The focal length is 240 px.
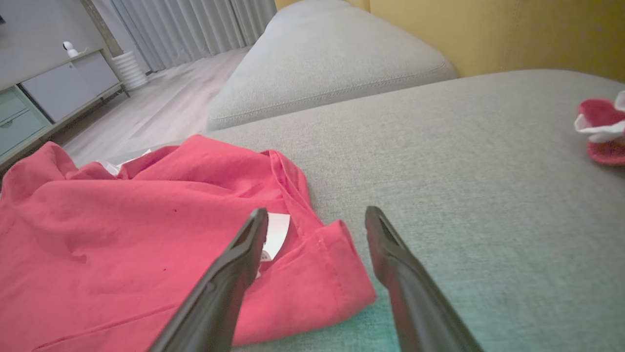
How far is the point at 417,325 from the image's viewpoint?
0.061 metres

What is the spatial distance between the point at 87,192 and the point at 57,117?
2.452 meters

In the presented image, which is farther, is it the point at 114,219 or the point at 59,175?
the point at 59,175

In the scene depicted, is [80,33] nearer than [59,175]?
No

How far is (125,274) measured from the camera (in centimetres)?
16.3

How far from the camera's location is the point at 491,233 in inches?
5.36

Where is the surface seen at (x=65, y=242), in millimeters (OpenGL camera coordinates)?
(-198, -38, -183)

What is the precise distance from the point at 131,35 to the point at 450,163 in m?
4.291

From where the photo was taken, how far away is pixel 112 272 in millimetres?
166

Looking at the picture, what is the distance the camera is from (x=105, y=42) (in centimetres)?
248.4

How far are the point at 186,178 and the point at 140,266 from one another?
74 millimetres

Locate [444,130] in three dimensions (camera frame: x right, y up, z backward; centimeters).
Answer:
(12.0, 5.9, -21.8)

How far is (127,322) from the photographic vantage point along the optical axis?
0.138m

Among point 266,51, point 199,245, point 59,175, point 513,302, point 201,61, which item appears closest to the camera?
point 513,302

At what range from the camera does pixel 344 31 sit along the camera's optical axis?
69.3 cm

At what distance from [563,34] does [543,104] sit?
26.8 cm

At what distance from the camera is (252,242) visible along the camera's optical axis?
8.8 cm

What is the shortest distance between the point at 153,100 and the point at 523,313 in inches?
107.11

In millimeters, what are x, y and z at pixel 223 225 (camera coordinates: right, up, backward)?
(-62, -21, -166)

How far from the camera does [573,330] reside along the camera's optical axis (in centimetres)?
9.8

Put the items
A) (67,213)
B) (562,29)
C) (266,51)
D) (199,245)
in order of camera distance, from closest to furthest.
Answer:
(199,245) → (67,213) → (562,29) → (266,51)

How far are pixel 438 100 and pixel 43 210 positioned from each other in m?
0.398

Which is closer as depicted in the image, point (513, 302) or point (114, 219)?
point (513, 302)
